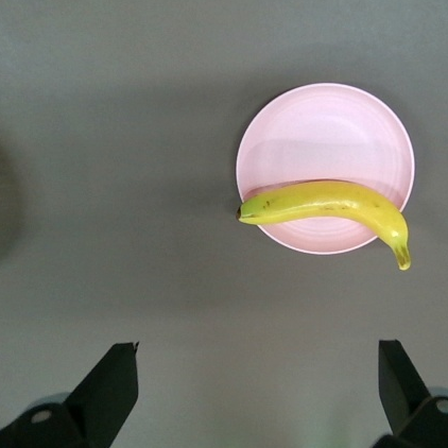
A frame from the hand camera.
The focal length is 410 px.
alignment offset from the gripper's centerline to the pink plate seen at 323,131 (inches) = 2 to the right / 4 up
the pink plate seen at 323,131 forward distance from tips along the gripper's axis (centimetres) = 31
